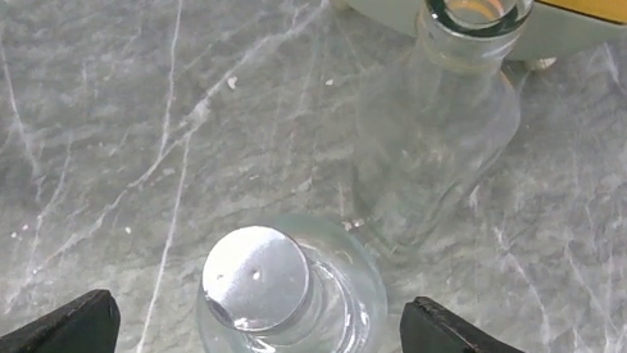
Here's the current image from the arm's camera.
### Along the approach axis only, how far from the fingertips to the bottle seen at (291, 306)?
0.4in

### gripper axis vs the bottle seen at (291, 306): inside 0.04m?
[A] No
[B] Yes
B

